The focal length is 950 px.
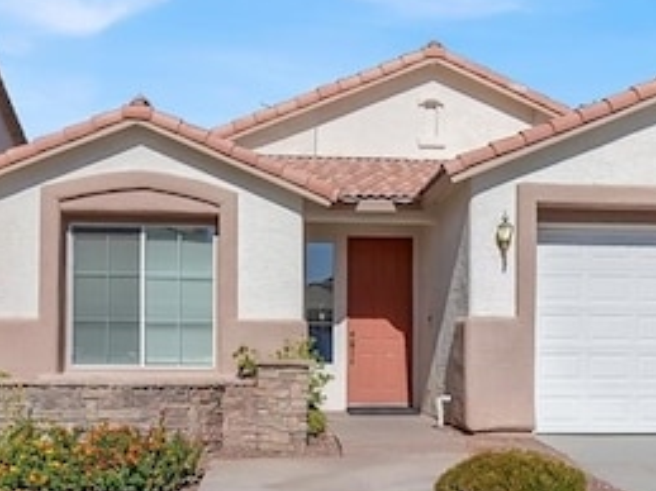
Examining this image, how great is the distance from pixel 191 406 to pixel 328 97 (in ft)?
22.7

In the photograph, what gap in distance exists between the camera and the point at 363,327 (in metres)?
14.0

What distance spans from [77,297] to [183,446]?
10.2 feet

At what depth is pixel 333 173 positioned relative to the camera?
14.4 meters

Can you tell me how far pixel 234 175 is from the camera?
1137 cm

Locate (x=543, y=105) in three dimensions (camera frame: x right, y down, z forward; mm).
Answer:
(3664, -2377, 16082)

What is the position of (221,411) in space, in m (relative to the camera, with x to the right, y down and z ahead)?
(-1.13, 1.79, 10.21)

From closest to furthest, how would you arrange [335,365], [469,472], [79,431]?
[469,472]
[79,431]
[335,365]

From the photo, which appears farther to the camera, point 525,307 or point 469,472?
point 525,307

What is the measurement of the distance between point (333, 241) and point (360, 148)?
8.56 ft

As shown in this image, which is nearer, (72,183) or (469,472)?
(469,472)

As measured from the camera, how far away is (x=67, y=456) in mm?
8766

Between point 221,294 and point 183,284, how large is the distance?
0.49m

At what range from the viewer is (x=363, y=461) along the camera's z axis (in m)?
9.33

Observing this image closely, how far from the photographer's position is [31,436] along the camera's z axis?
9.31 metres

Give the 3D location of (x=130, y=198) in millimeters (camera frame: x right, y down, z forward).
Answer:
(-2276, -531, 11255)

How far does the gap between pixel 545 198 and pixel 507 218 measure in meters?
0.55

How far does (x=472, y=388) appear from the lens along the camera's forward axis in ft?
36.7

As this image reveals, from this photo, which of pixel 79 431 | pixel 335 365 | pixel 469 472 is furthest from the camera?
pixel 335 365

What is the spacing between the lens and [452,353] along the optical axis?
12.0 metres

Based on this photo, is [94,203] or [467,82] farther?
[467,82]

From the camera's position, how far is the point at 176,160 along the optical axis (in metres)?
11.4

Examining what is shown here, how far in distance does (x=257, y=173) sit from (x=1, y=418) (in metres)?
3.87
